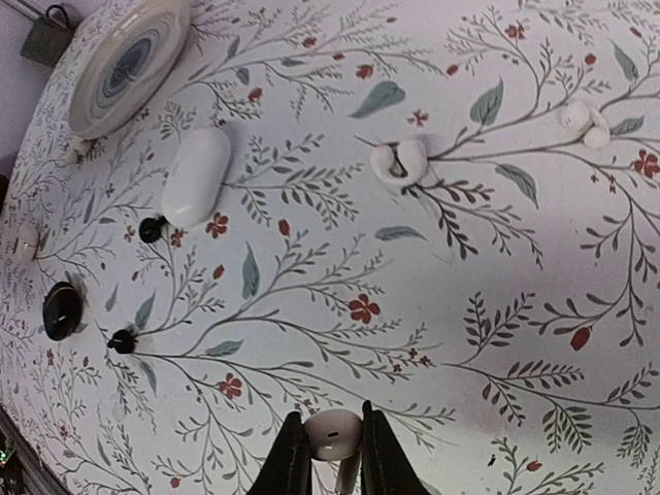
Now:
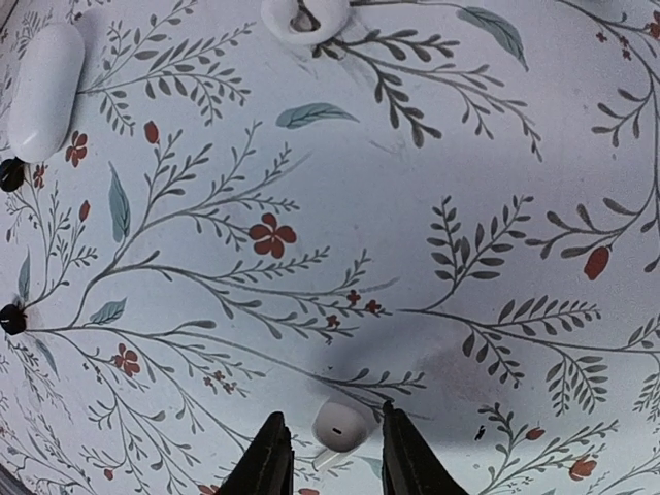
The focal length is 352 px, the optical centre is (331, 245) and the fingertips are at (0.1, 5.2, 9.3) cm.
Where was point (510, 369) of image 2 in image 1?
[515, 412]
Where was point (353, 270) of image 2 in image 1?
[414, 335]
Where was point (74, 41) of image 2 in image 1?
[225, 145]
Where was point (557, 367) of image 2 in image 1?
[550, 413]
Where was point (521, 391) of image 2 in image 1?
[523, 429]
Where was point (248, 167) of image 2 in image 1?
[352, 262]
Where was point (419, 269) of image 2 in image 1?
[456, 337]
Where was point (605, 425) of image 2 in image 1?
[592, 466]
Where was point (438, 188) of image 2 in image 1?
[473, 286]
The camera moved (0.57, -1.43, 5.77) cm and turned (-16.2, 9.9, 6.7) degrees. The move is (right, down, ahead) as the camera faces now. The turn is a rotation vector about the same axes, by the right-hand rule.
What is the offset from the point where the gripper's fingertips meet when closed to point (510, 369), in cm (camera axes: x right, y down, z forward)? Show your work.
Same point in image 1: (515, 412)
Lens distortion: too large to triangulate
Depth by eye ≈ 9.4 cm
Right of the camera ≈ 5.5 cm
Down from the camera ≈ 3.8 cm
Offset = (right, down, depth) - fingertips = (5.5, 3.8, 9.4) - (0.1, 5.2, 9.3) = (5.4, -1.4, 0.1) cm
If I closed now, would that point be between the fingertips? no
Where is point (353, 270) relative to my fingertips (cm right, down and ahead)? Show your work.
Same point in image 1: (414, 335)
Lens distortion: too large to triangulate
Depth by eye ≈ 10.2 cm
Right of the camera = (x - centre x) × depth / focal length = (353 - 331) × 10.2 / 352 = 0.6 cm
Down from the camera = (y - centre y) × depth / focal length = (270 - 245) × 10.2 / 352 = 0.7 cm
Offset = (right, down, depth) - fingertips = (0.6, 0.7, 10.2) - (0.1, 5.2, 9.3) = (0.5, -4.5, 0.9) cm
If I closed now, would that point be between the fingertips? no
